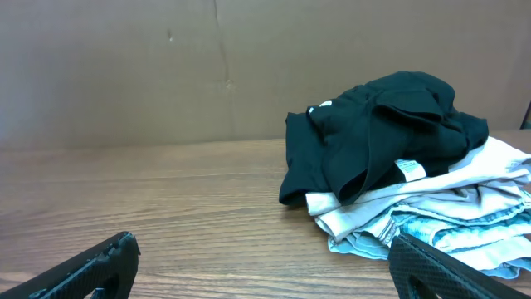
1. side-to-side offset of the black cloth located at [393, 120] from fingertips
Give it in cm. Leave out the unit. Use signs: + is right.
+14.3
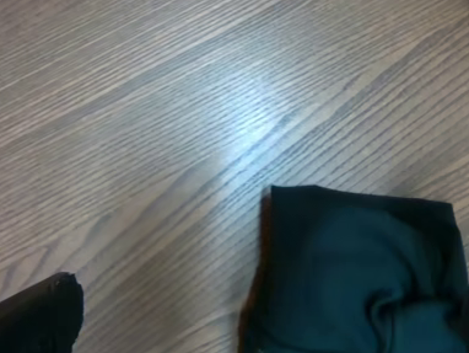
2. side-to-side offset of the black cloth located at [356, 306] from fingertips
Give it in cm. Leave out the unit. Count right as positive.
+5.9
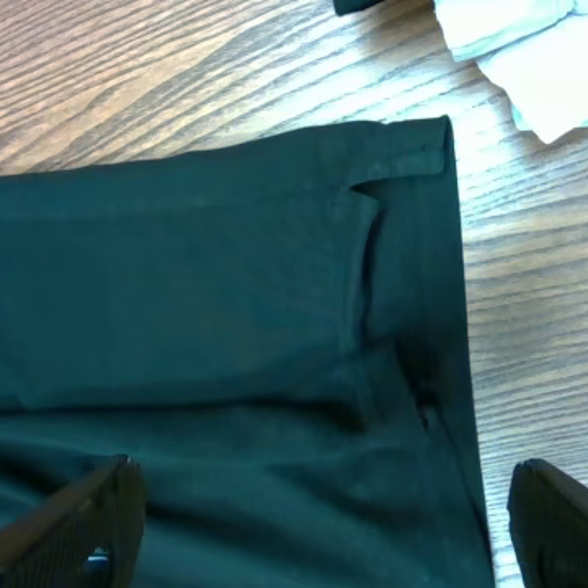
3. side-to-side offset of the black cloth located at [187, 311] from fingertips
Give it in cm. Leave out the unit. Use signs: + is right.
-7.8
